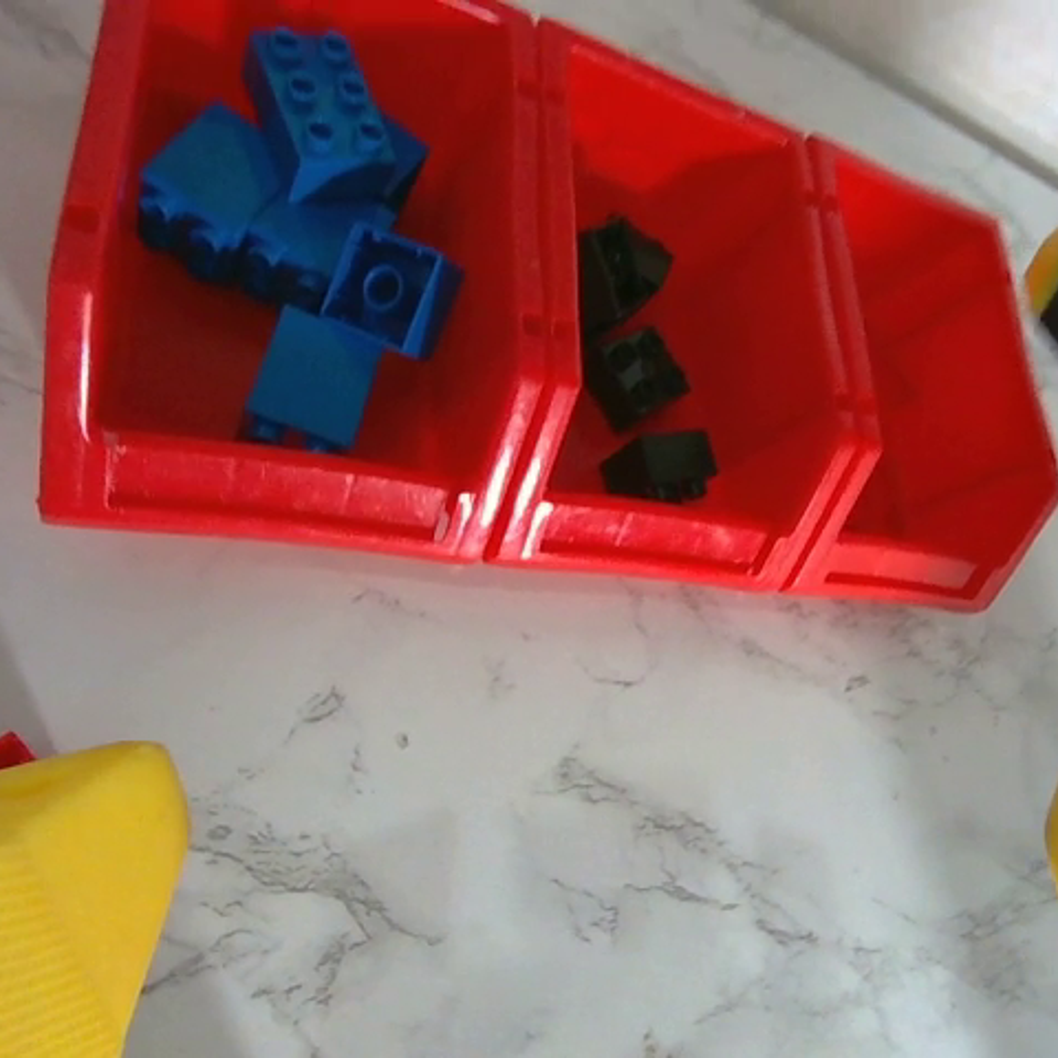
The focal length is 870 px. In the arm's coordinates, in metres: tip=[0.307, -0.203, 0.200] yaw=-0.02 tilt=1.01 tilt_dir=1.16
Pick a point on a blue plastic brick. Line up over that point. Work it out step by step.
Blue plastic brick: pixel (393, 287)
Going straight down, the gripper lands at: (272, 837)
Gap right in the picture ≈ 0.002 m
Gap up in the picture ≈ 0.160 m
Picture right, in the arm's axes = (cos(yaw), sin(yaw)) = (cos(-0.02), sin(-0.02)) = (1.000, -0.020)
Picture up, in the arm's axes = (-sin(yaw), cos(yaw)) = (0.020, 1.000)
Move = gap right × picture right + gap up × picture up = 0.002 × (1.000, -0.020) + 0.160 × (0.020, 1.000) = (0.005, 0.160) m
Goal = tip + move = (0.307, -0.203) + (0.005, 0.160) = (0.312, -0.043) m
Distance to move = √(0.005² + 0.160²) = 0.160 m
Lined up already (within 0.02 m)? 0.160 ≥ 0.02, so no
